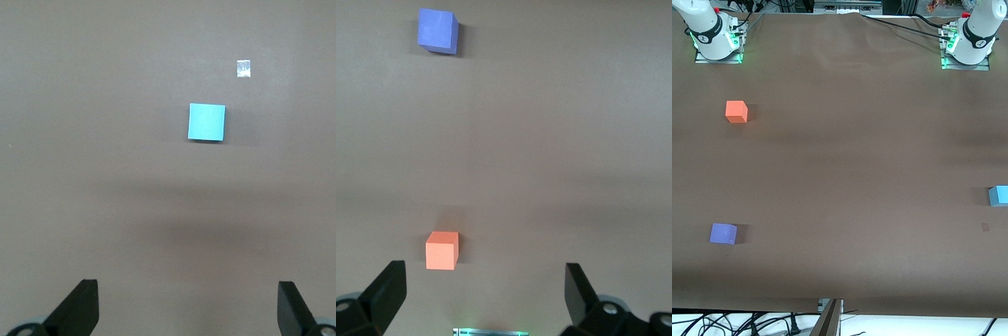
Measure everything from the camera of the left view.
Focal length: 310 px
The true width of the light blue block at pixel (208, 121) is 0.063 m.
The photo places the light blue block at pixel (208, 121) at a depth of 0.532 m.
